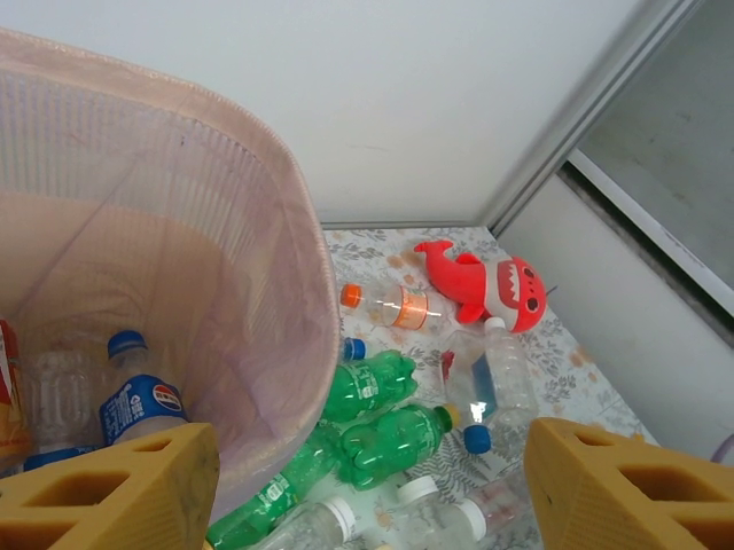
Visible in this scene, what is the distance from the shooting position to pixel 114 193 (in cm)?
31.0

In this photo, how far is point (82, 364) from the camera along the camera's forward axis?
346mm

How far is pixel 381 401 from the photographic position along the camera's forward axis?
498 mm

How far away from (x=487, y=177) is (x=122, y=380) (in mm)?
782

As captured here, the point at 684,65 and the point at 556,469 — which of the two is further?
the point at 684,65

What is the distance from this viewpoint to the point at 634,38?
0.757 metres

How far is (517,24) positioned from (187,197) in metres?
0.574

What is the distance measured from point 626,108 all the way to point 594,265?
11.87 inches

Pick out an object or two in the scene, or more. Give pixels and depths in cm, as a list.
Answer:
- orange-capped bottle (396, 303): 60.7 cm
- blue-capped bottle (135, 395): 33.4 cm

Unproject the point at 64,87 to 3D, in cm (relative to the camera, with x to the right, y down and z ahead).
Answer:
(-17.2, -10.9, 25.9)

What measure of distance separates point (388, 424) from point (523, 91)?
24.15 inches

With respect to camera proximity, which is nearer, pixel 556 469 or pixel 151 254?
pixel 556 469

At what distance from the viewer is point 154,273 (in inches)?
14.41

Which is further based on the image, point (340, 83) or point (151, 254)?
point (340, 83)

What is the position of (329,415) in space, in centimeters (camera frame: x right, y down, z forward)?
(-3.3, 14.5, 46.8)

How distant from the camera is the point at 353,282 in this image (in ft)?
2.203

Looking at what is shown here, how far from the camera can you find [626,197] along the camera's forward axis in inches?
32.96

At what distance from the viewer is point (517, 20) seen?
64.3 cm
